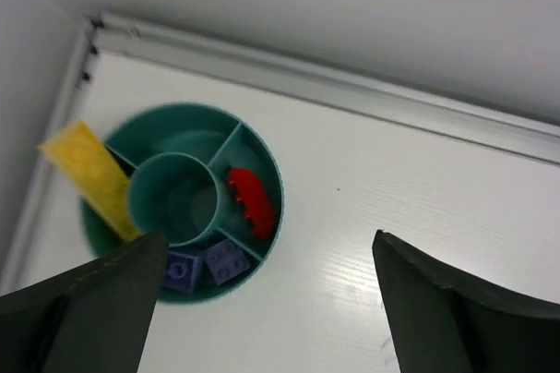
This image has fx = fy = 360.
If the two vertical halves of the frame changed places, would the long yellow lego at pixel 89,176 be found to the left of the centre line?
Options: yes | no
no
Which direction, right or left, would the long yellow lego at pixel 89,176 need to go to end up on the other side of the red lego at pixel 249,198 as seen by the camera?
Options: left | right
right
